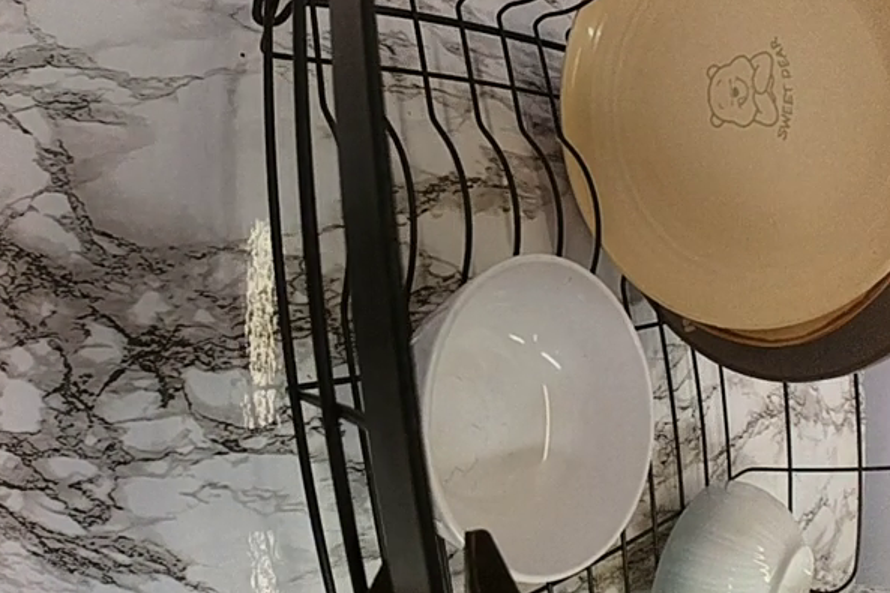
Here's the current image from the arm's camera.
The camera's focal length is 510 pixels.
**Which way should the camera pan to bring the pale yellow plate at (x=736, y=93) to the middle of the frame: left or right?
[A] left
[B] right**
[B] right

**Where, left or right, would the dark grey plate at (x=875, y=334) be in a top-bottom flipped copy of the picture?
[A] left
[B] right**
[B] right

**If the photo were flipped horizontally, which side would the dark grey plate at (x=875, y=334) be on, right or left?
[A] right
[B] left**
[B] left

